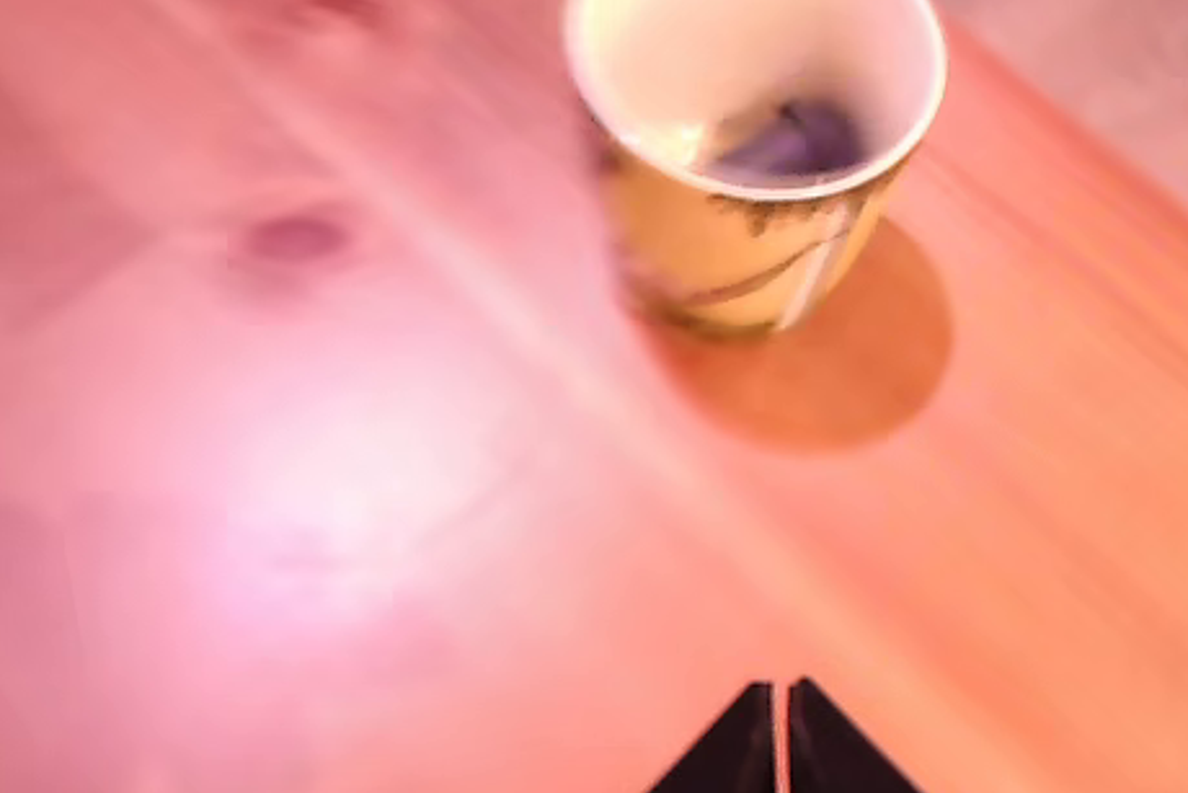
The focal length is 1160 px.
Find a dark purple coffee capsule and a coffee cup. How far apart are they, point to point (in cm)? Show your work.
Dark purple coffee capsule: pixel (788, 140), depth: about 33.3 cm
Coffee cup: pixel (755, 76), depth: about 31.3 cm
Difference in the image plane: about 1.5 cm
Depth difference = 33.3 - 31.3 = 2.0 cm
Total distance = sqrt(difference in the image plane^2 + depth difference^2) = sqrt(1.5^2 + 2.0^2) = 2.5 cm
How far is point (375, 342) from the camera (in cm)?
31.6
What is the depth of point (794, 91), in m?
0.318
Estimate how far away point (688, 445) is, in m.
0.316
